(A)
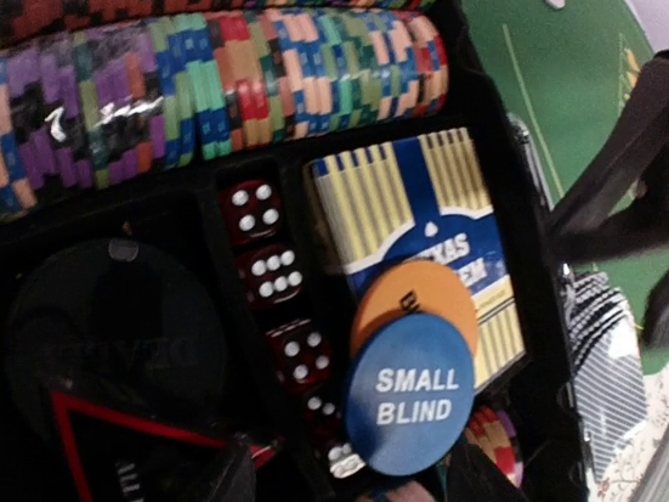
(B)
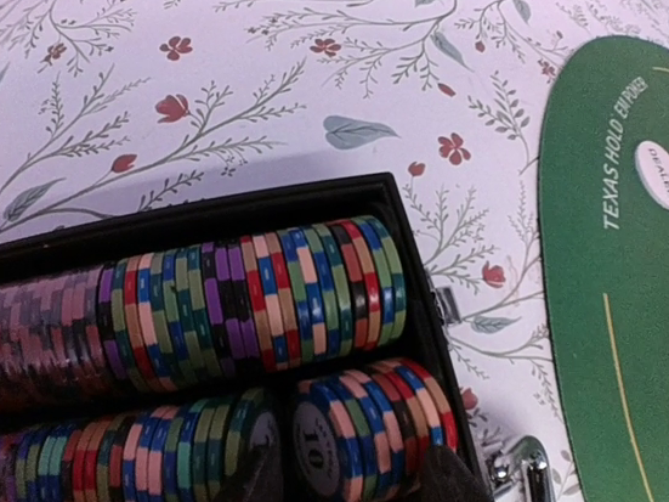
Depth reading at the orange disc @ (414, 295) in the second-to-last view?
11.7 centimetres.
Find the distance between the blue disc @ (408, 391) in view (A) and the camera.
10.9 centimetres.
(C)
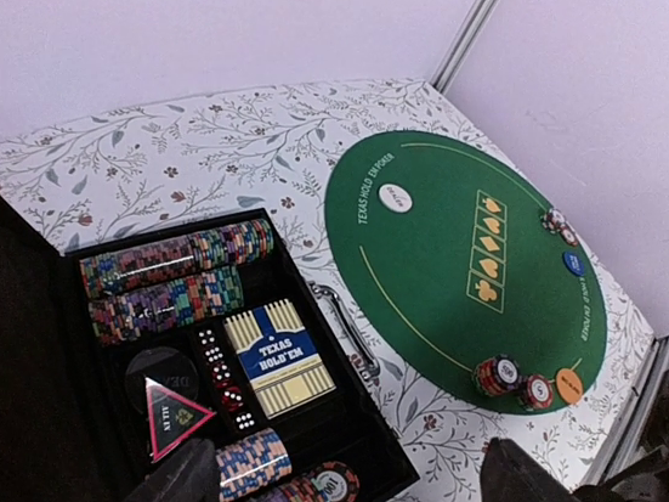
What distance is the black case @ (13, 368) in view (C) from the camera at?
17.5 centimetres.
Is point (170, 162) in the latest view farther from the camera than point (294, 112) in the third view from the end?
Yes.
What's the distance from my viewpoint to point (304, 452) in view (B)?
10.6 centimetres.
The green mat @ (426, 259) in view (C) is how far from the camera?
49.5 centimetres.
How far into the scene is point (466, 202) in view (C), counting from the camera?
59.6 centimetres.
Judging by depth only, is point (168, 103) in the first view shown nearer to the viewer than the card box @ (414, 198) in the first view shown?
Yes.
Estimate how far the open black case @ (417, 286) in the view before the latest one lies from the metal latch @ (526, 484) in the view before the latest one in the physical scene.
9.3 centimetres.
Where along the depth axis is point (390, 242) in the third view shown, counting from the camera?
49.2 centimetres.
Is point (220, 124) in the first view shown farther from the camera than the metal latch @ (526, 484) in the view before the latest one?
No.
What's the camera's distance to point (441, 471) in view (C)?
33.9 centimetres.
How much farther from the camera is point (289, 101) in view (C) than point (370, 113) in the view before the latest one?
43.0 centimetres.
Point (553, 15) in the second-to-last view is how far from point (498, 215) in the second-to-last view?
19.6 centimetres.
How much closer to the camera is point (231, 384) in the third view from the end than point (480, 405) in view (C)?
28.6 centimetres.
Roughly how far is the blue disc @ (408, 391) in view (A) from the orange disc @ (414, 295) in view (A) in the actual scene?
2.8 centimetres.
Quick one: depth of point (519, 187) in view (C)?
68.3 centimetres.
